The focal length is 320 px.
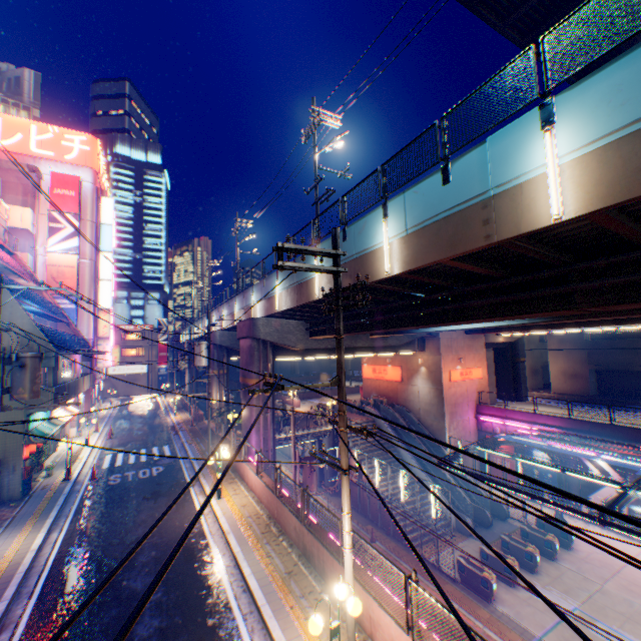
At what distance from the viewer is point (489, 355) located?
3734cm

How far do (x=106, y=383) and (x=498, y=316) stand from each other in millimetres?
64732

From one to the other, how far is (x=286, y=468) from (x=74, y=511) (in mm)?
23012

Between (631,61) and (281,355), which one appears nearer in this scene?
(631,61)

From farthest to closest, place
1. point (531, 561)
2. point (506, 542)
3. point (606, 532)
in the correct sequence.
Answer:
1. point (606, 532)
2. point (506, 542)
3. point (531, 561)

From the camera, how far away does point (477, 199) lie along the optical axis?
7918 millimetres

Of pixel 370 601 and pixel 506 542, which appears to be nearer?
pixel 370 601

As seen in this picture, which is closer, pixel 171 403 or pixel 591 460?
pixel 591 460

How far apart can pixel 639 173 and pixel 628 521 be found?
6.11 metres

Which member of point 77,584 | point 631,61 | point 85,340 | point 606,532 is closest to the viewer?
point 631,61

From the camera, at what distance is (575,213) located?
6.12 metres

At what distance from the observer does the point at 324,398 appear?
145 ft

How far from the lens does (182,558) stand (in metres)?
11.3

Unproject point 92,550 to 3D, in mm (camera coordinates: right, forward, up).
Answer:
(-8515, 11977, -8589)

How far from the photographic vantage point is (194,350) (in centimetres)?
2252

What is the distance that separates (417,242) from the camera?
9664 millimetres

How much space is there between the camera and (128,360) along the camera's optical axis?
58.9 meters

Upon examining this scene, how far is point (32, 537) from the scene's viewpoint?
41.4 ft

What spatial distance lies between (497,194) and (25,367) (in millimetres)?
15485

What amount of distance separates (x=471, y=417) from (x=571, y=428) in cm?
798

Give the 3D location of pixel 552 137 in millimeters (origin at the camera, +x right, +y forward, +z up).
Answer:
(4643, 6418, 3660)

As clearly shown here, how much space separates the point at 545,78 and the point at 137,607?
9.56 meters

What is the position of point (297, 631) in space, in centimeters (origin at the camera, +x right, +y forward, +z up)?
(-56, 798, -774)
